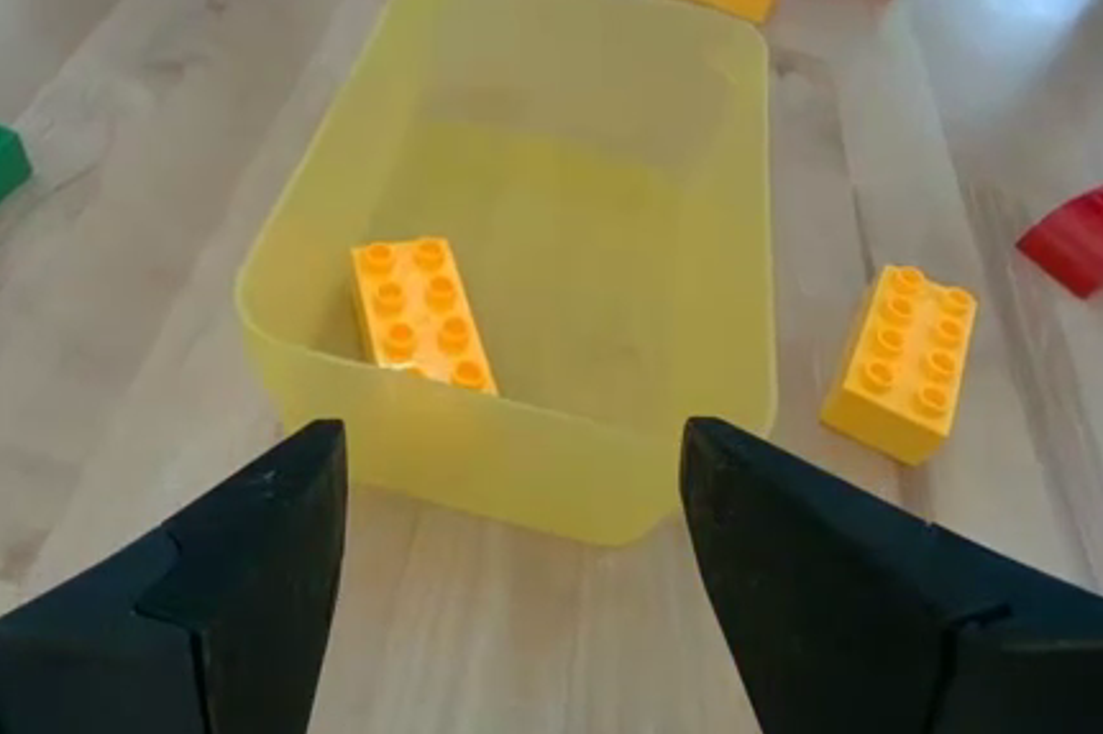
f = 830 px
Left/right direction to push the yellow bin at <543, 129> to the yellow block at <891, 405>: right.
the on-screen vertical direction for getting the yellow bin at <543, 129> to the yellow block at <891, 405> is down
